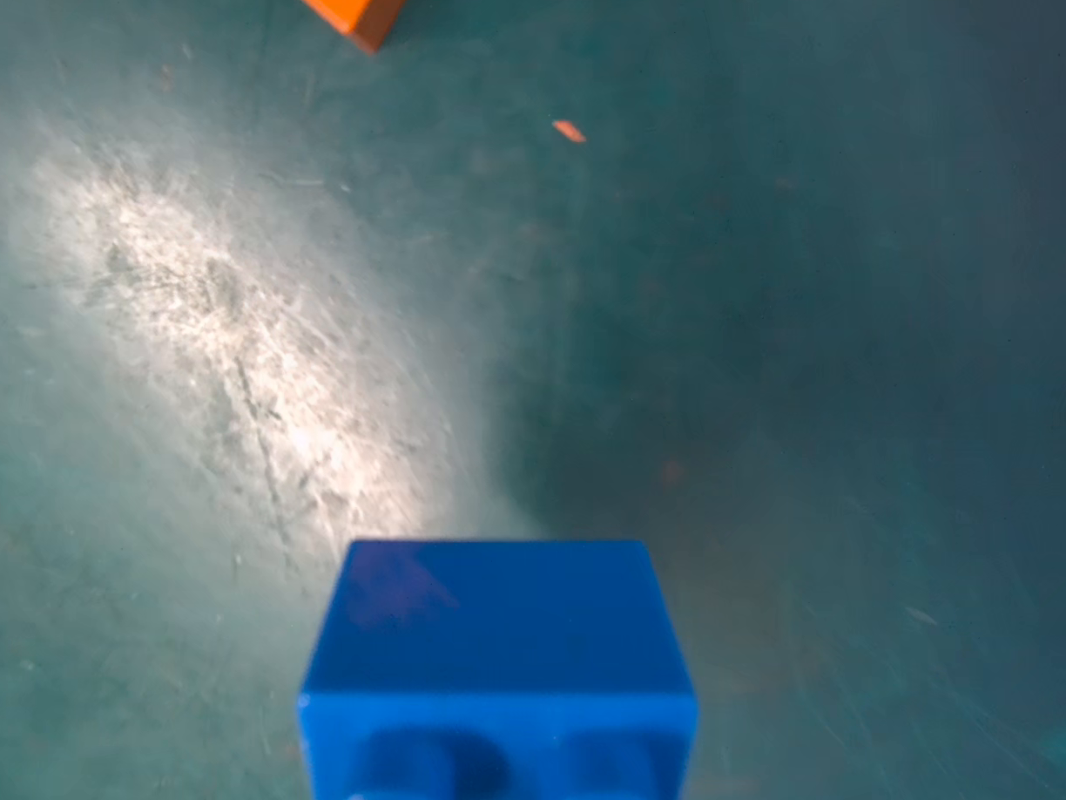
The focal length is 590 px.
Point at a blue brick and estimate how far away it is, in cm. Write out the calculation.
Pixel: (495, 691)
Endpoints: (306, 762), (686, 762)
Span in the image = 686 − 306 = 380 px
True span ≈ 4.1 cm
Distance from the camera = focal length × true span / span in the image = 590 × 4.1 / 380 = 6.4 cm
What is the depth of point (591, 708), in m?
0.061
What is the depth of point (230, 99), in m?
0.126
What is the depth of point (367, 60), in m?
0.122
